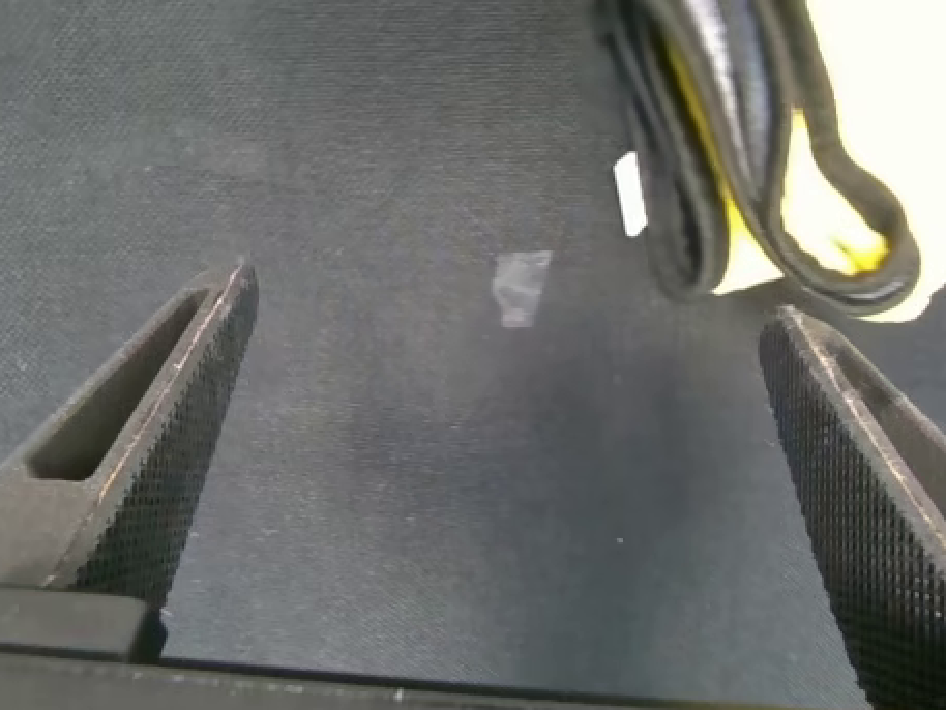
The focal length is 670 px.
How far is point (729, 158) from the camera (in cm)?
18.2
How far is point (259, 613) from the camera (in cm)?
22.8
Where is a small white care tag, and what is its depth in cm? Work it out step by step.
Location: (626, 166)
Edge pixels: (623, 155), (637, 234)
Span in pixels = √((637 - 623)² + (234 - 155)²) = 80 px
Physical span ≈ 2.7 cm
Distance = focal length × physical span / span in pixels = 670 × 2.7 / 80 = 22.6 cm
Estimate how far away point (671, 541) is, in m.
0.248
